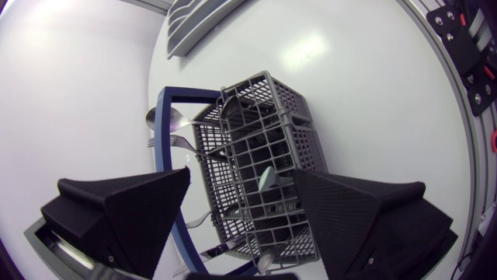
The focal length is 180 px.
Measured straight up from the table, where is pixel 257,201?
Relative to the table, the height of pixel 257,201 is 11.9 cm.
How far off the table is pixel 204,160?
Pixel 204,160 is 11.4 cm above the table.
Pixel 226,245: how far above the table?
Relative to the table, the height of pixel 226,245 is 11.8 cm.
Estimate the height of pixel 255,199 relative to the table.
Relative to the table, the height of pixel 255,199 is 11.9 cm.
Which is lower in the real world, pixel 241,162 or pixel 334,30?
The one that's lower is pixel 334,30.
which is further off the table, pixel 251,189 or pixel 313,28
The one that's higher is pixel 251,189.
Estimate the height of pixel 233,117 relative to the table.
Pixel 233,117 is 13.0 cm above the table.
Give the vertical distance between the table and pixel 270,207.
Measured up from the table, pixel 270,207 is at 11.7 cm.
